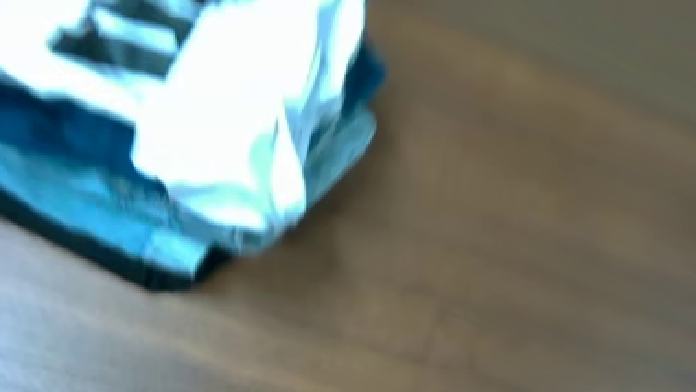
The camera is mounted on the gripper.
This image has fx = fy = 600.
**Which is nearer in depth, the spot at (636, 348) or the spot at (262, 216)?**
spot at (262, 216)

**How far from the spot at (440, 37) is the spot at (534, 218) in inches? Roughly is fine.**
8

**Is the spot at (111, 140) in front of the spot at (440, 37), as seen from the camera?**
yes

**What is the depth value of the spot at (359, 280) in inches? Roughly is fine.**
18

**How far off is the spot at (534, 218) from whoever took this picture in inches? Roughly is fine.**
20

